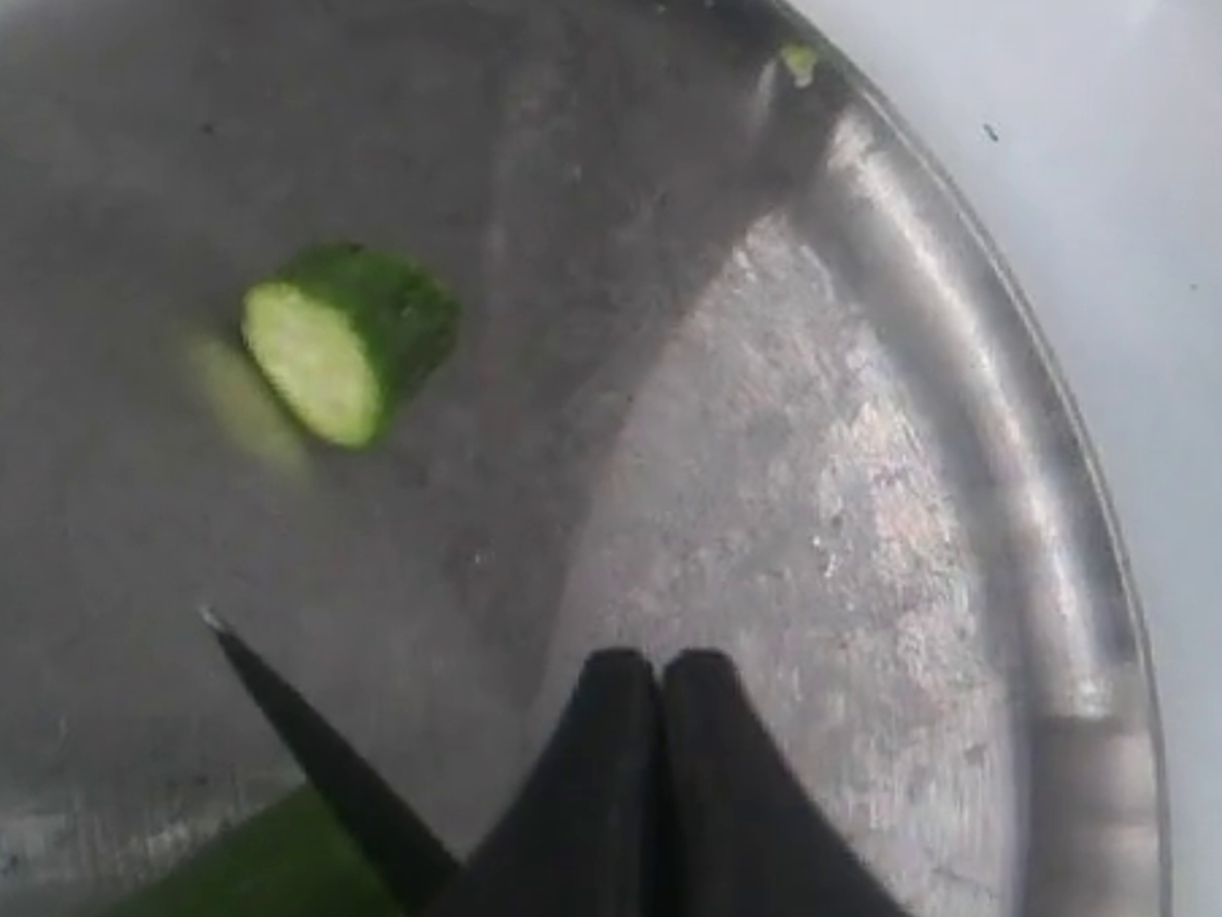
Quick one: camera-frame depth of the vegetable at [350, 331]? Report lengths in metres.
Looks like 0.161 metres.
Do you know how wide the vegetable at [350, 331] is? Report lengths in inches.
0.9 inches wide.
